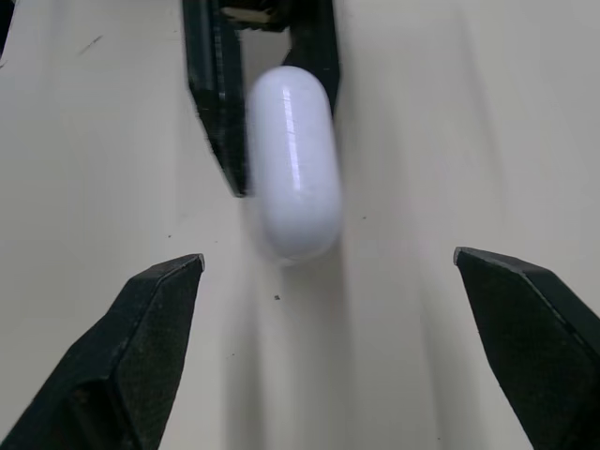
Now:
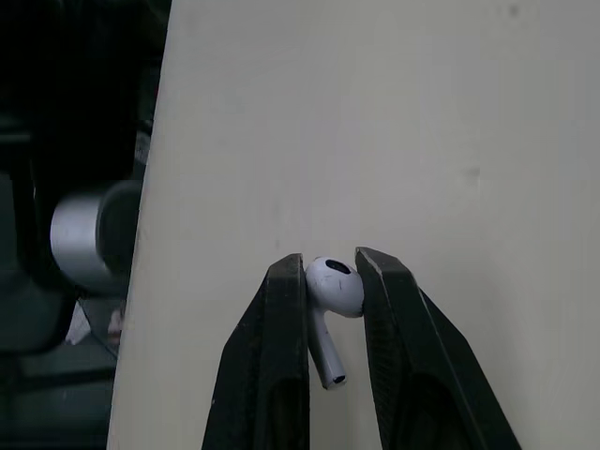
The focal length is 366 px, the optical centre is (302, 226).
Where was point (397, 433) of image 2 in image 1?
on the gripper
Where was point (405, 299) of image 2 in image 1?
on the gripper
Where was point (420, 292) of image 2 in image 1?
on the gripper
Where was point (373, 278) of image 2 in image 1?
on the gripper
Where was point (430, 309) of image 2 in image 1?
on the gripper
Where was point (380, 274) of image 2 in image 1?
on the gripper
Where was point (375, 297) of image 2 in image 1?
on the gripper
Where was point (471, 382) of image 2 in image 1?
on the gripper
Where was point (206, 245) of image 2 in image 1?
out of view
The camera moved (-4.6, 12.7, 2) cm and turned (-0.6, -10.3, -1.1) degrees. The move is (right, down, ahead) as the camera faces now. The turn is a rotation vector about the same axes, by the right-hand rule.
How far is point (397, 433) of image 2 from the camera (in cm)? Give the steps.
In image 1: it moves with the camera, so can't triangulate
Depth ≈ 6.8 cm
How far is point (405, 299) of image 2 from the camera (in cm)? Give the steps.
In image 1: it moves with the camera, so can't triangulate
Depth ≈ 7.2 cm
